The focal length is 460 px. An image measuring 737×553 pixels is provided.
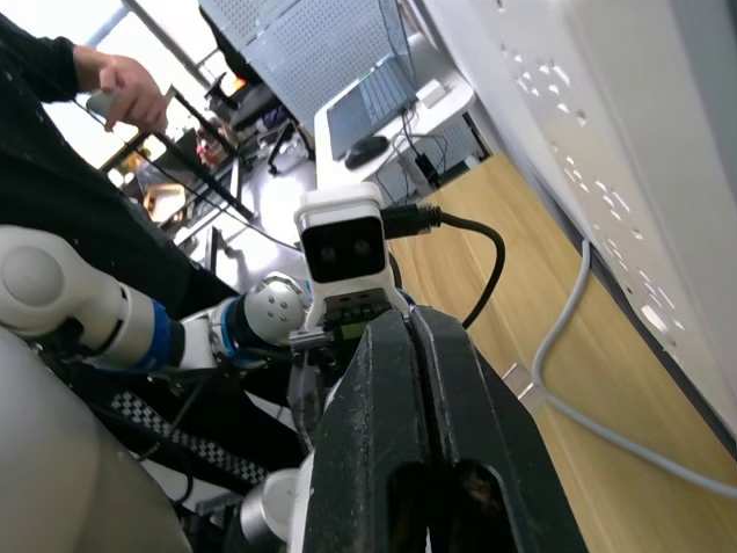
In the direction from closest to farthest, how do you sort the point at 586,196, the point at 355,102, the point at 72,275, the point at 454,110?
1. the point at 586,196
2. the point at 72,275
3. the point at 454,110
4. the point at 355,102

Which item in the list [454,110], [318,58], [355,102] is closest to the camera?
[454,110]

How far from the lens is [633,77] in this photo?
0.106m

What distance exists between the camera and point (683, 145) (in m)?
0.106

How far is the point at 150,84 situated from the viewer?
0.632m

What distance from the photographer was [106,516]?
276 millimetres

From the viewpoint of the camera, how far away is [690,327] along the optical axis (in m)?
0.153

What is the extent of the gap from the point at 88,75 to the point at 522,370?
27.28 inches

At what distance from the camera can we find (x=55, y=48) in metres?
0.623

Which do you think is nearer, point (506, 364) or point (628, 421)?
point (628, 421)

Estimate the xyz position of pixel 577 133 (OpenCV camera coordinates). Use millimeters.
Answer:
(67, -46, 144)

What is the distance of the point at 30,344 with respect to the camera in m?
0.288

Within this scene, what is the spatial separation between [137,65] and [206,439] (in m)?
0.619

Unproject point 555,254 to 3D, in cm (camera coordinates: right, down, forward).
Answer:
(20.5, -2.4, 49.3)

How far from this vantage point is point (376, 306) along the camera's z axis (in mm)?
238

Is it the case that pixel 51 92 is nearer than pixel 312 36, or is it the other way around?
pixel 51 92

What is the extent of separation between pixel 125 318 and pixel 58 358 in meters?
0.049

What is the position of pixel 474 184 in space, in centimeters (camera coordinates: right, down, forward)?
(15.3, -13.2, 65.1)

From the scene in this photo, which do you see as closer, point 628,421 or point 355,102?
point 628,421

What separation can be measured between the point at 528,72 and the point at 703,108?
7.2 cm

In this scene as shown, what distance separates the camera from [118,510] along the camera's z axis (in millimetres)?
286

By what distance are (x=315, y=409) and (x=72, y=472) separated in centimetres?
17.0

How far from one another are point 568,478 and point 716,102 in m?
0.329
